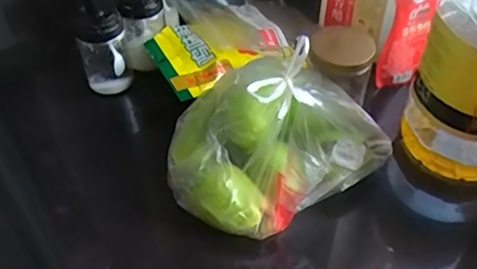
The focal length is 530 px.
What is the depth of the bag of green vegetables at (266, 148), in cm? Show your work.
Edges: (178, 203), (345, 91)
Actual size ≈ 22.2 cm
Size in pixels = √((345 − 178)² + (203 − 91)²) = 201 px
Distance = focal length × actual size ÷ size in pixels = 530 × 22.2 ÷ 201 = 58.5 cm
